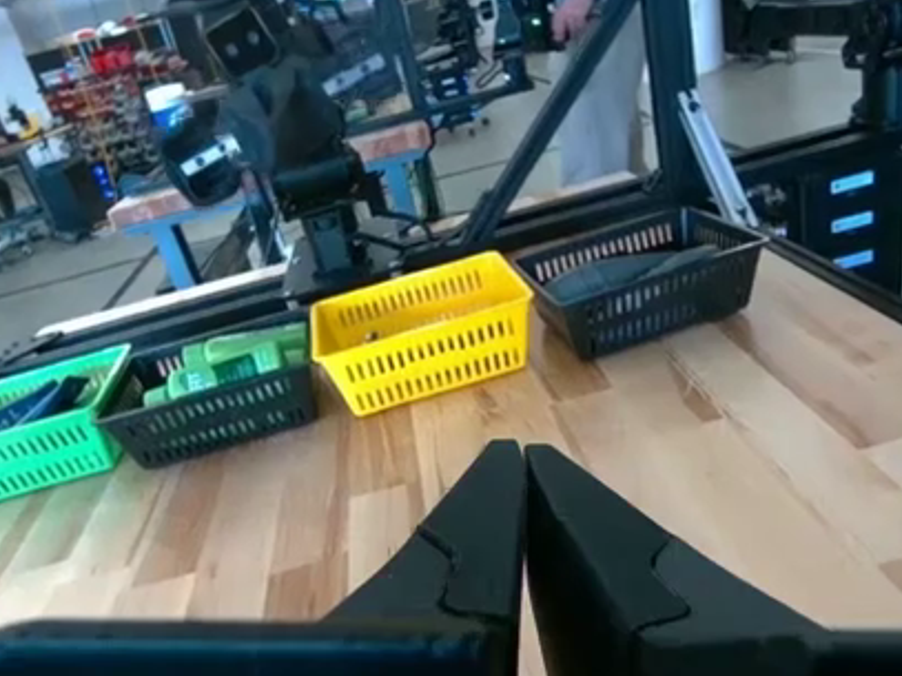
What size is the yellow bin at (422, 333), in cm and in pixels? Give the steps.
Physical size ≈ 14.5 cm
Opposite edges: (320, 365), (528, 302)
Size in pixels = √((528 - 320)² + (365 - 302)²) = 217 px
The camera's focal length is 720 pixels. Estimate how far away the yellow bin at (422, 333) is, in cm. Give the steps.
Distance = focal length × physical size / size in pixels = 720 × 14.5 / 217 = 48.1 cm
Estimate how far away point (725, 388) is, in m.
0.43
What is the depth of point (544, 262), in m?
0.57
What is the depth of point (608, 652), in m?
0.07
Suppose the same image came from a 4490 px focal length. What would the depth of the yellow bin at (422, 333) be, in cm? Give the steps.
Distance = focal length × physical size / size in pixels = 4490 × 14.5 / 217 = 300.0 cm
